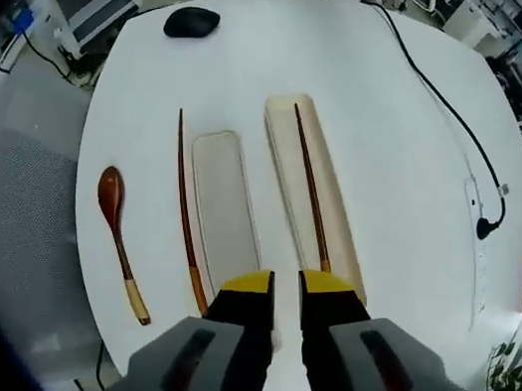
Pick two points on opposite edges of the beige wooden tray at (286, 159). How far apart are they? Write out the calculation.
Physical size ≈ 5.4 cm
Edge pixels: (286, 208), (340, 195)
Size in the image = √((340 - 286)² + (208 - 195)²) = 56 px
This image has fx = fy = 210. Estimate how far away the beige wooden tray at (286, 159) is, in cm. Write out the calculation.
Depth = focal length · physical size / size in the image = 210 · 5.4 / 56 = 20.2 cm
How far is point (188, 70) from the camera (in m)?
0.24
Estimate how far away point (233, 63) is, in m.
0.25
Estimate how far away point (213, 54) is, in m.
0.25
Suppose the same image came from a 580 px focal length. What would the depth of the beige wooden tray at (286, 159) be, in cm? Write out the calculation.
Depth = focal length · physical size / size in the image = 580 · 5.4 / 56 = 55.9 cm
